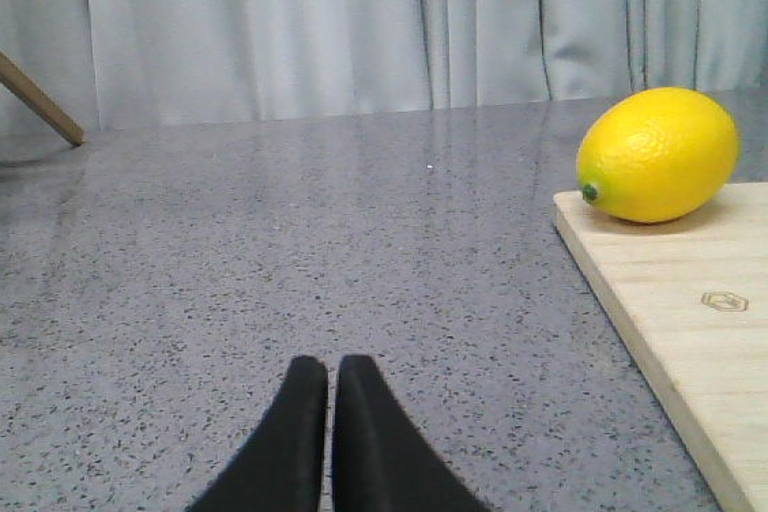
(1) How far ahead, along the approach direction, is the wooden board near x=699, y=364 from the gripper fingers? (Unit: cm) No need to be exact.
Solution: around 11 cm
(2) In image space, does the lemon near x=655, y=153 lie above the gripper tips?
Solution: yes
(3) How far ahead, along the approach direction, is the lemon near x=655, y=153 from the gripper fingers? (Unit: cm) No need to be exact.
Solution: around 21 cm
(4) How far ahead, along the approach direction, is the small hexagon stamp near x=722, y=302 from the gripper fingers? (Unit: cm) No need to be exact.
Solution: around 15 cm
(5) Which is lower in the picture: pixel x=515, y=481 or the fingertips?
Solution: pixel x=515, y=481
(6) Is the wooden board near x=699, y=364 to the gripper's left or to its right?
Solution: right
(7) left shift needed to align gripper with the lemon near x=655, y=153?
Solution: no
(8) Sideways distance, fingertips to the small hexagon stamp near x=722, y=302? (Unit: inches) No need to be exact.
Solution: 6 in to the right
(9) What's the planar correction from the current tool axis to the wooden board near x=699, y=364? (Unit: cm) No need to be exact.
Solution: 13 cm to the right and 6 cm down
